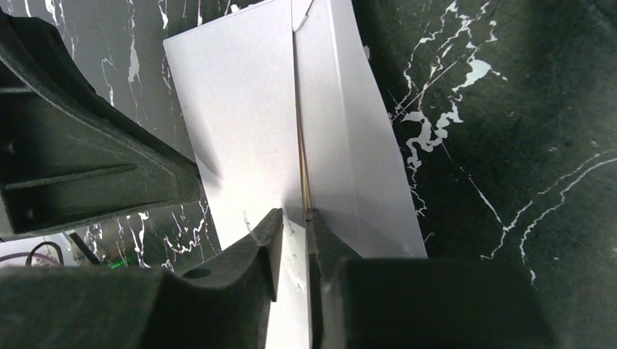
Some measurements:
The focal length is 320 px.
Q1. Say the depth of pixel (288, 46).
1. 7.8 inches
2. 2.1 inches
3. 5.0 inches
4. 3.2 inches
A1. 3. 5.0 inches

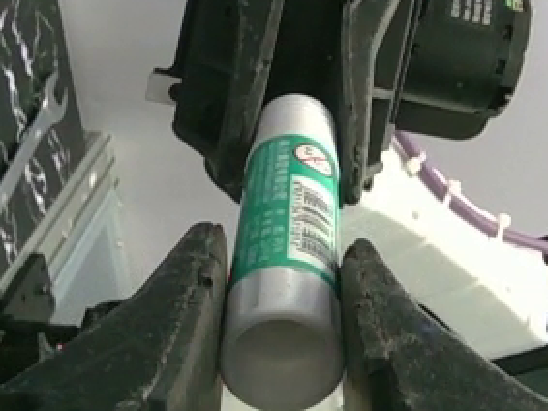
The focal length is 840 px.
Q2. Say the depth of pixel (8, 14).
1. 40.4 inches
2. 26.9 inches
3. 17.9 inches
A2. 2. 26.9 inches

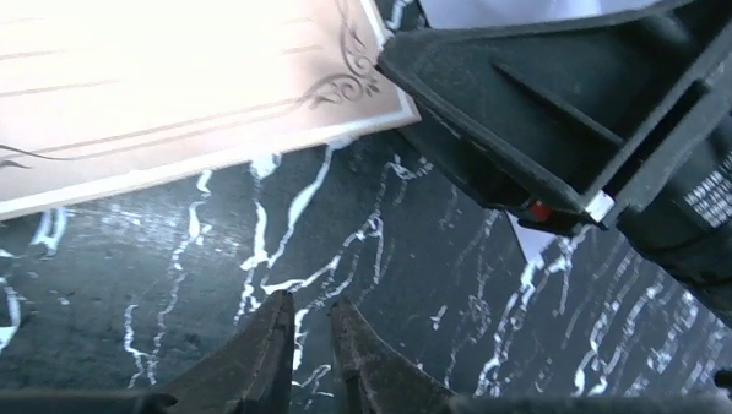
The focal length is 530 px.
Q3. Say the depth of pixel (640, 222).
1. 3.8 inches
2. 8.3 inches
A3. 2. 8.3 inches

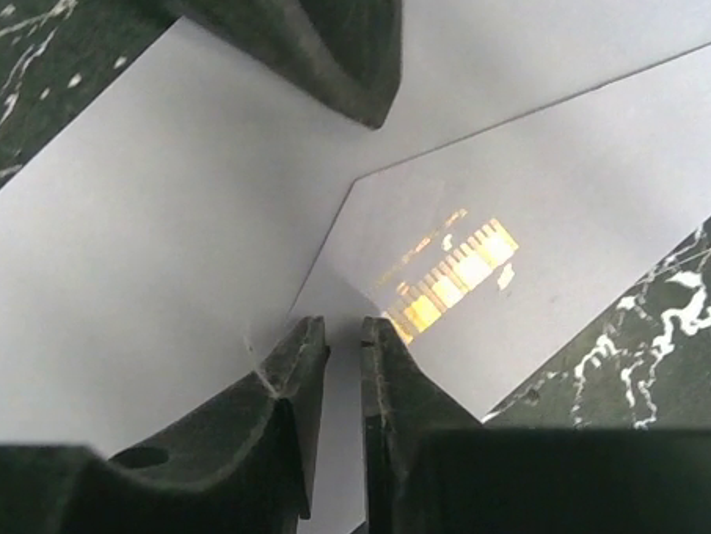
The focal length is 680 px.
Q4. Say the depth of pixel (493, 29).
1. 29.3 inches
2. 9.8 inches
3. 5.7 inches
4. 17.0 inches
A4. 3. 5.7 inches

